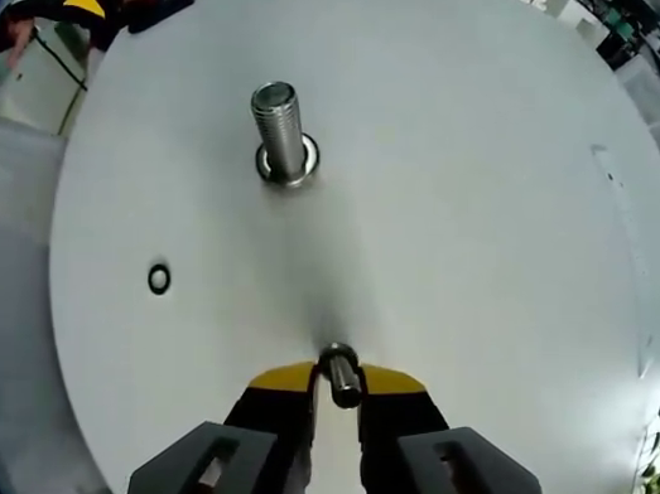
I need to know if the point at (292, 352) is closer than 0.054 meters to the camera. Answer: No.
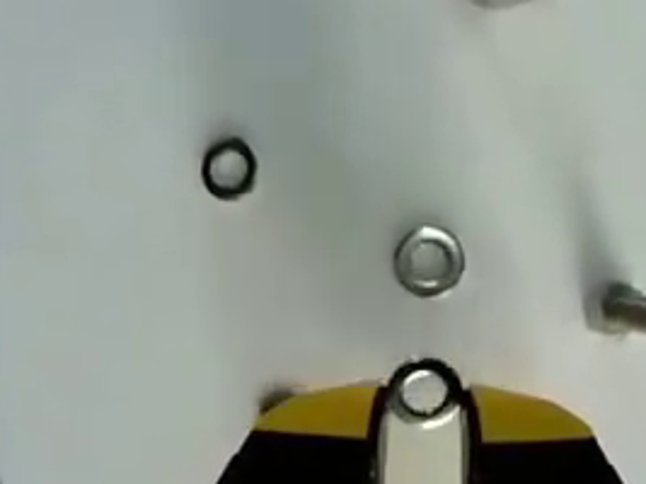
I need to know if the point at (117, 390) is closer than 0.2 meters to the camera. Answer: Yes.
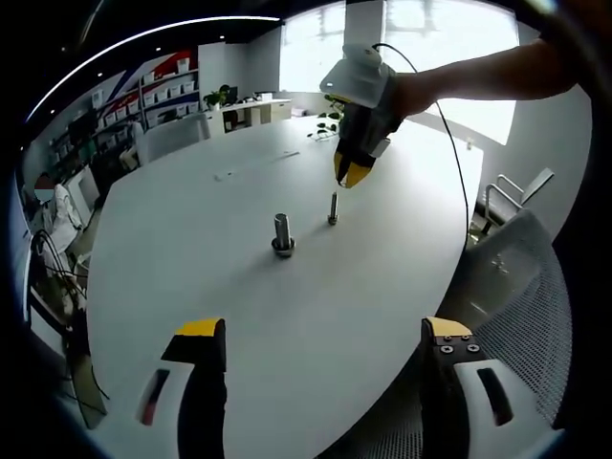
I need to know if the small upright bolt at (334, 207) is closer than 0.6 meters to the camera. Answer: Yes.
